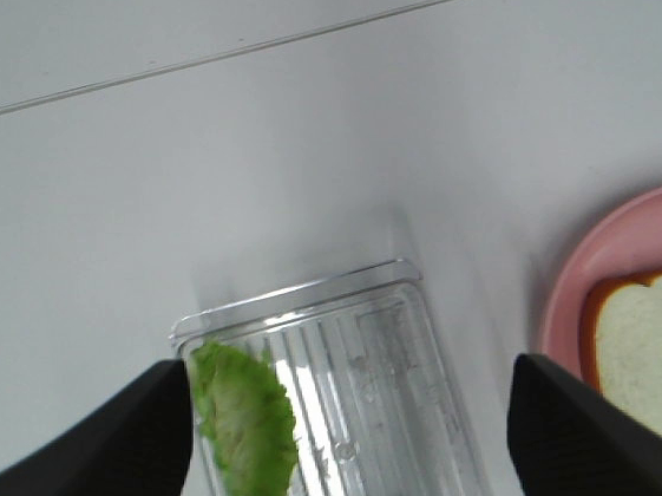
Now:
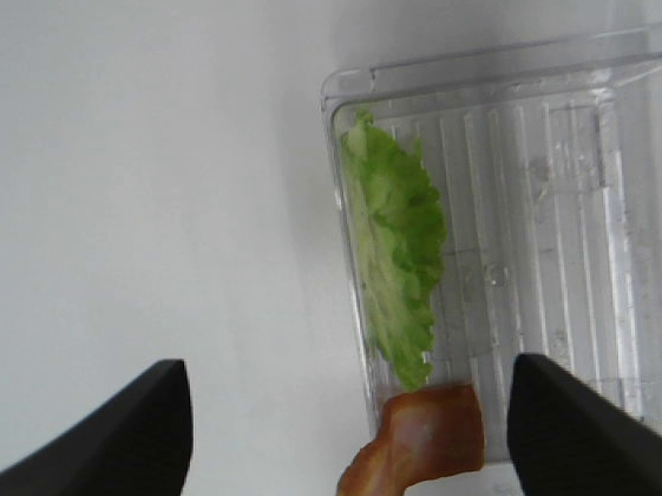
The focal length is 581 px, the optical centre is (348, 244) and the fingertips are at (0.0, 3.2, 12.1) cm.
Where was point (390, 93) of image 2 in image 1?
[224, 326]
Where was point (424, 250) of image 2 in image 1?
[279, 439]
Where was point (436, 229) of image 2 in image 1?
[287, 420]
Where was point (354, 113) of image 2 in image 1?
[202, 341]
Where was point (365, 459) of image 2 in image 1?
out of view
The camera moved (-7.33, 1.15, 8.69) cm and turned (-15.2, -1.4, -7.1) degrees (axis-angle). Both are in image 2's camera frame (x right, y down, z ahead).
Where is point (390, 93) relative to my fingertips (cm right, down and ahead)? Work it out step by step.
Match in image 1: (224, 326)
Lens distortion: small
With the camera's turn undone = (224, 326) rotated by (15.2, 1.4, 7.1) degrees = (239, 156)
Parallax in x = 239 - 390 = -151 px
Pixels from centre = 239 - 348 = -109 px
Depth = (focal length * move right - pixels from centre * move ahead) / parallax = (581 * (-7.33) - (-109) * 8.69) / (-151) = (-4258.73 - (-947.21)) / (-151) = -3311.52 / (-151) = 21.9 cm
Right of the camera = (x - centre x) * depth / focal length = (390 - 348) * 21.9 / 581 = 1.6 cm
Down from the camera = (y - centre y) * depth / focal length = (93 - 244) * 21.9 / 581 = -5.7 cm
Offset = (right, down, depth) - fingertips = (1.6, -5.7, 21.9) - (0.0, 3.2, 12.1) = (1.6, -8.9, 9.8) cm
Would closing now pinch that exact spot? no
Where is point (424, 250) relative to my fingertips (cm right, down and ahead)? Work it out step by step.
Match in image 1: (279, 439)
Lens distortion: small
With the camera's turn undone = (279, 439) rotated by (15.2, 1.4, 7.1) degrees = (283, 270)
Parallax in x = 283 - 424 = -141 px
Pixels from centre = 283 - 348 = -65 px
Depth = (focal length * move right - pixels from centre * move ahead) / parallax = (581 * (-7.33) - (-65) * 8.69) / (-141) = (-4258.73 - (-564.85)) / (-141) = -3693.88 / (-141) = 26.2 cm
Right of the camera = (x - centre x) * depth / focal length = (424 - 348) * 26.2 / 581 = 3.4 cm
Down from the camera = (y - centre y) * depth / focal length = (250 - 244) * 26.2 / 581 = 0.3 cm
Offset = (right, down, depth) - fingertips = (3.4, 0.3, 26.2) - (0.0, 3.2, 12.1) = (3.4, -2.9, 14.1) cm
Would closing now pinch that exact spot? no
